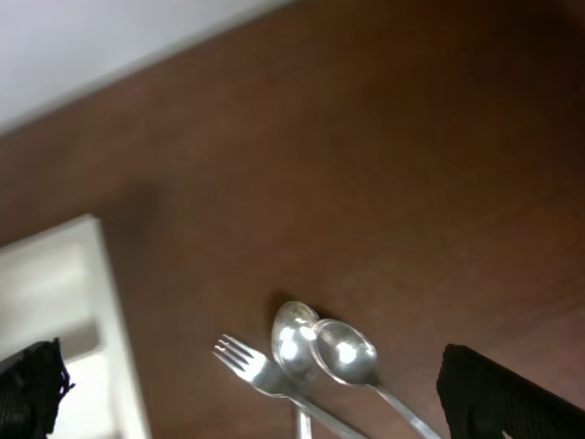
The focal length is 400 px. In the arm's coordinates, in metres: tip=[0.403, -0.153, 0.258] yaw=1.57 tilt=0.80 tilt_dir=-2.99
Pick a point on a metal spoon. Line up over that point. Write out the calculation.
Metal spoon: pixel (341, 348)
Where the gripper would land: (294, 366)
Error right in the image ≈ 0.042 m
Error up in the image ≈ 0.015 m
Image right, in the arm's axes = (cos(yaw), sin(yaw)) = (cos(1.57), sin(1.57)) = (0.001, 1.000)
Image up, in the arm's axes = (-sin(yaw), cos(yaw)) = (-1.000, 0.001)
Move = error right × image right + error up × image up = 0.042 × (0.001, 1.000) + 0.015 × (-1.000, 0.001) = (-0.015, 0.042) m
New position = tip + move = (0.403, -0.153) + (-0.015, 0.042) = (0.388, -0.111) m
Length of the move = √((-0.015)² + 0.042²) = 0.045 m
Lined up already (within 0.02 m)? 0.045 ≥ 0.02, so no
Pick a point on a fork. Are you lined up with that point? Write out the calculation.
Fork: pixel (257, 371)
Where the gripper would land: (294, 366)
Error right in the image ≈ -0.031 m
Error up in the image ≈ -0.005 m
Image right, in the arm's axes = (cos(yaw), sin(yaw)) = (cos(1.57), sin(1.57)) = (0.001, 1.000)
Image up, in the arm's axes = (-sin(yaw), cos(yaw)) = (-1.000, 0.001)
Move = error right × image right + error up × image up = -0.031 × (0.001, 1.000) + (-0.005) × (-1.000, 0.001) = (0.005, -0.031) m
New position = tip + move = (0.403, -0.153) + (0.005, -0.031) = (0.408, -0.184) m
Length of the move = √(0.005² + (-0.031)²) = 0.031 m
Lined up (within 0.02 m)? 0.031 ≥ 0.02, so no
